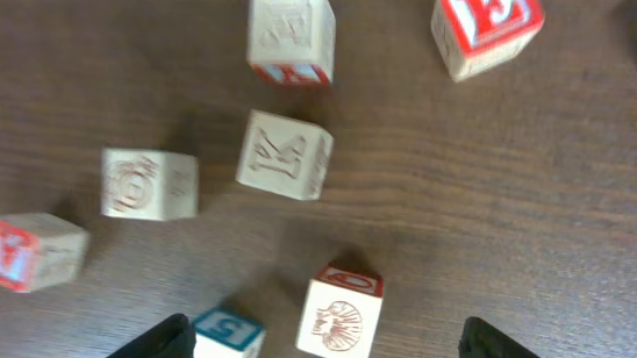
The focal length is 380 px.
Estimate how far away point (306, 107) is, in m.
0.187
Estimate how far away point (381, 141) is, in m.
0.180
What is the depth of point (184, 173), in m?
0.182
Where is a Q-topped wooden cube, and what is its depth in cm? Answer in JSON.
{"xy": [293, 19], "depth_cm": 15.5}
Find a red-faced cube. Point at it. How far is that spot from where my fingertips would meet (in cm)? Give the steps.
Where the fingertips would meet: at (323, 335), depth ≈ 9.5 cm
Red-faced cube: at (34, 244), depth ≈ 18.0 cm
Ahead = object depth − fingertip depth = 18.0 − 9.5 = 8.5 cm
Right of the fingertips ≈ -14.0 cm
Down from the fingertips ≈ -1.2 cm
Distance = √(ahead² + right² + down²) = √(8.5² + (-14.0)² + (-1.2)²) = 16.4 cm
